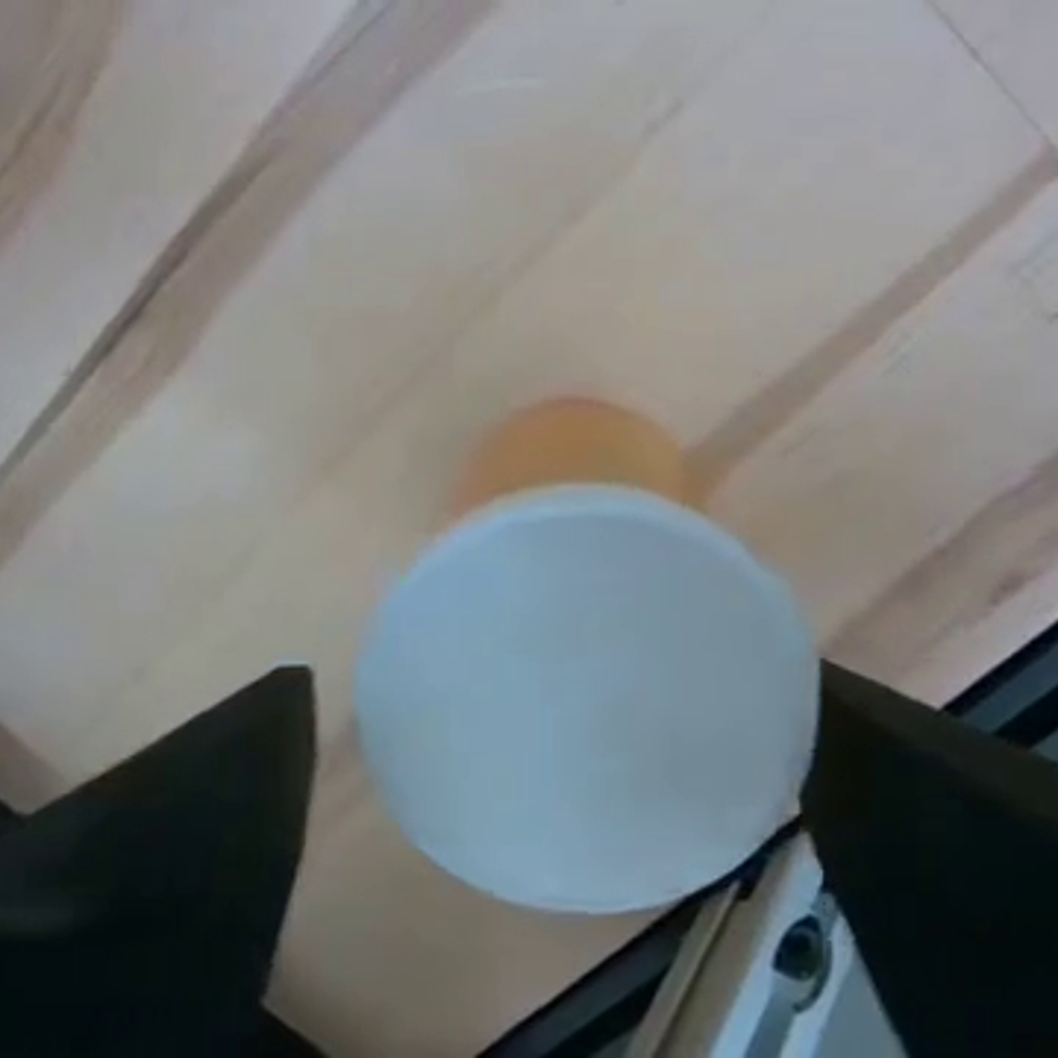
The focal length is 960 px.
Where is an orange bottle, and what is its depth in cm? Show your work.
Pixel: (592, 692)
Edges: (391, 817), (745, 550)
Span in the image = sqrt((745 - 391)^2 + (817 - 550)^2) = 443 px
Real span: about 4.1 cm
Distance from the camera = focal length * real span / span in the image = 960 * 4.1 / 443 = 8.9 cm
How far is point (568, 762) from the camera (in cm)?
8.8
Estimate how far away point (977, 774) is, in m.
0.07
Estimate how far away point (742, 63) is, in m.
0.13
